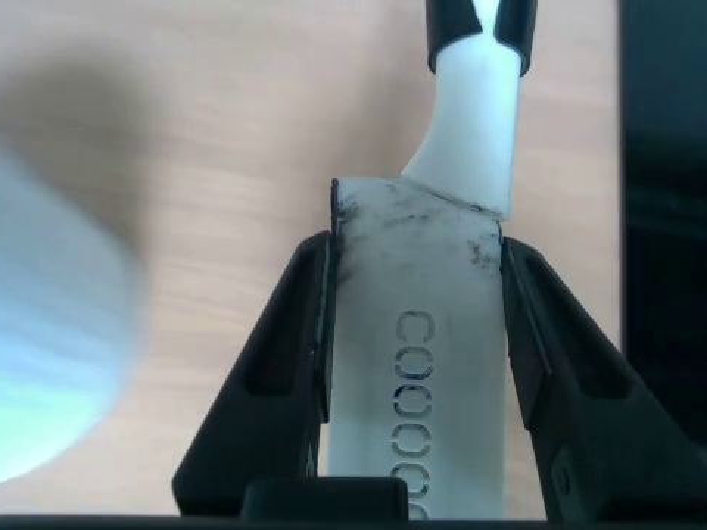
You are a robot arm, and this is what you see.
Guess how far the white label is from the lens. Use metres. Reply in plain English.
I can't spot any white label.
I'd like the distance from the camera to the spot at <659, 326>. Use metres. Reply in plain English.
Estimated at 0.283 m.
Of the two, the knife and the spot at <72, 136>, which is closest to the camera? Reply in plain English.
Should be the knife.
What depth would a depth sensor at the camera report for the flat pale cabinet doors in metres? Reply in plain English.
I can't spot any flat pale cabinet doors.
